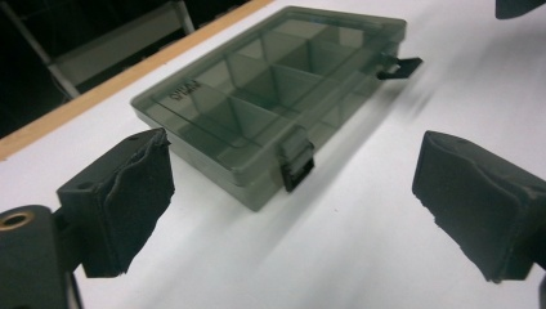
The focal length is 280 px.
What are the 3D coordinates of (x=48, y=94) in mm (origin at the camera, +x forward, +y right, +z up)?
(1465, -1189, 318)

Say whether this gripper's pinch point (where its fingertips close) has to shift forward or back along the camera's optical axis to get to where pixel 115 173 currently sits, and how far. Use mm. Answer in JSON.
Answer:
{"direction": "back", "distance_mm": 38}

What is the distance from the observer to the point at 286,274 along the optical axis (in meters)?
0.151

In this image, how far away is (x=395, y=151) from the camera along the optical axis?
198 mm

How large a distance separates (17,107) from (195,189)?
1.769 metres

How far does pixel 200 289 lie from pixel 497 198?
14.3 cm

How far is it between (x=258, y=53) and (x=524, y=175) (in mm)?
268

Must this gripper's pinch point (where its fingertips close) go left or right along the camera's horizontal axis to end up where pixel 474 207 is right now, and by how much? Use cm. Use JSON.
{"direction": "right", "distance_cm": 4.7}

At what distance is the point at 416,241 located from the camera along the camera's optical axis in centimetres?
15.0

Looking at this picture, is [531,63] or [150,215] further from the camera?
[531,63]

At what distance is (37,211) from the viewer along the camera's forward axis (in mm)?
64

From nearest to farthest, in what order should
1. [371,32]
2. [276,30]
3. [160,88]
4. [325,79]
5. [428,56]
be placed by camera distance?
[325,79], [160,88], [371,32], [428,56], [276,30]

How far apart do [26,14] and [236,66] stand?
148.2 cm

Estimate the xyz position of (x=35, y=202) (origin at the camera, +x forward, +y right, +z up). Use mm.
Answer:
(228, -196, -40)

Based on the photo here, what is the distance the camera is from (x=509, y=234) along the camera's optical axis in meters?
0.062

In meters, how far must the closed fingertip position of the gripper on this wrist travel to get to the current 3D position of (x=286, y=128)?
0.062

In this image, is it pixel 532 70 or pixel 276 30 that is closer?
pixel 532 70

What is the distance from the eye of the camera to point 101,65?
4.887 ft

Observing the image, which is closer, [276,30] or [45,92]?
[276,30]

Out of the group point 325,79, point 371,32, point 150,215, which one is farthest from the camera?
point 371,32

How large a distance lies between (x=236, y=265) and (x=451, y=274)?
0.111 meters

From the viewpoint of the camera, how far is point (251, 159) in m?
0.154

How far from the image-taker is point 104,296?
0.160m

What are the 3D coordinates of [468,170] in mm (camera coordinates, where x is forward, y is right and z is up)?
(73, 52, -4)

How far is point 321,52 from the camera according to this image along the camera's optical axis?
249mm

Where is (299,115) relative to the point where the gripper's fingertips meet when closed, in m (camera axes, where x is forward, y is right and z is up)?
(0.076, 0.013, 0.021)

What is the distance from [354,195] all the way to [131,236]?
13.8cm
